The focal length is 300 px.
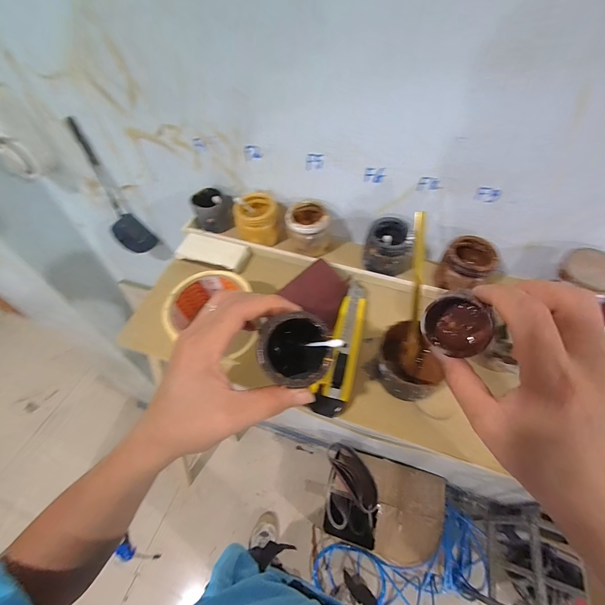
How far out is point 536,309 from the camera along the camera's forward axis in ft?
0.572

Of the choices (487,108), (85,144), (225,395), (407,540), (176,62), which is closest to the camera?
(225,395)

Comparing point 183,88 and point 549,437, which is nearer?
point 549,437

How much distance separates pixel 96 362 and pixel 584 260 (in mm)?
2121

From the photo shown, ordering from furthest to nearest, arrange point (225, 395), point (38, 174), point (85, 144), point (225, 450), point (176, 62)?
point (225, 450), point (38, 174), point (85, 144), point (176, 62), point (225, 395)

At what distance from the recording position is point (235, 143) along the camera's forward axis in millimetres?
377

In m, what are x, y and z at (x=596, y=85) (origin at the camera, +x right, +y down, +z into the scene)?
(0.234, -0.173, 0.236)

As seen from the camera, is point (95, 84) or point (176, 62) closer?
point (176, 62)

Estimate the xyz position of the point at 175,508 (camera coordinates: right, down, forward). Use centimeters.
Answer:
(-55.6, 90.2, 129.7)

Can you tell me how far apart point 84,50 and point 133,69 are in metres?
0.056

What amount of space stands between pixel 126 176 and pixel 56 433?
1841 mm

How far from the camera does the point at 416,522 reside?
1090 mm

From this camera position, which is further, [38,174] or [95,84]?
[38,174]

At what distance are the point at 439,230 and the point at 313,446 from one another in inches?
51.40

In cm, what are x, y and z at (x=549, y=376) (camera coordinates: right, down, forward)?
(13.7, 4.1, 16.5)

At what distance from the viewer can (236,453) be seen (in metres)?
1.391

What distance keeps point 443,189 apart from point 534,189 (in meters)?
0.086

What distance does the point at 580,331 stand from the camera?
17.3 cm

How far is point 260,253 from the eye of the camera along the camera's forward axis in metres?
0.405

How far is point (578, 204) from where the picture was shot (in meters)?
0.306

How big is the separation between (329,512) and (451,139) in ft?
4.181

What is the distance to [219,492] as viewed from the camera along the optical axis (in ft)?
4.351

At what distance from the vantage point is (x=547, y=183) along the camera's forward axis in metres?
0.299
